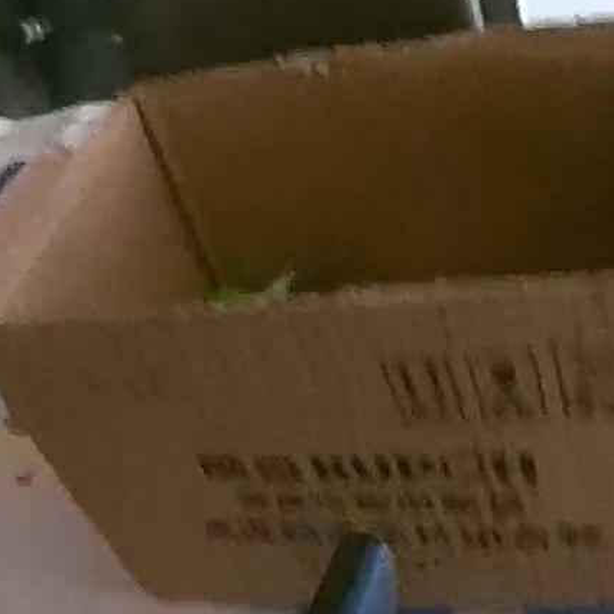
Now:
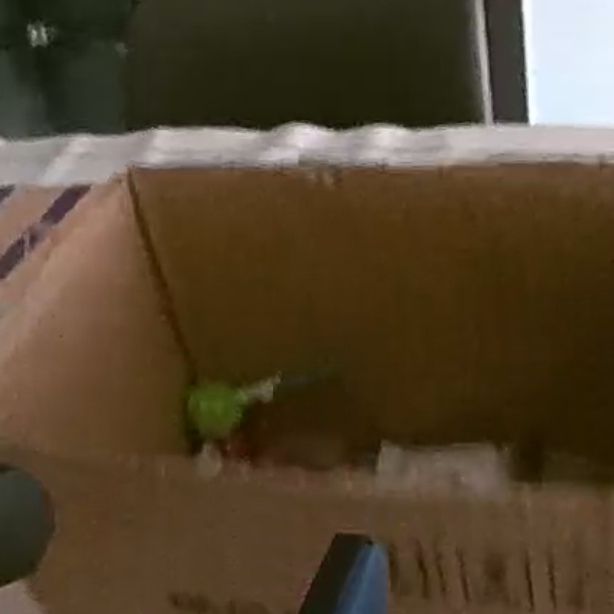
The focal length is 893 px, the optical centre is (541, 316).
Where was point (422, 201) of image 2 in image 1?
[414, 80]
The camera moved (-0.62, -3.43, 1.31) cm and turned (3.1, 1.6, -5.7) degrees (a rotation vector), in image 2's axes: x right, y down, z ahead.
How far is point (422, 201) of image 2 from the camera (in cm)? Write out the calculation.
In image 1: (414, 80)
Lens distortion: too large to triangulate
Depth ≈ 31.1 cm
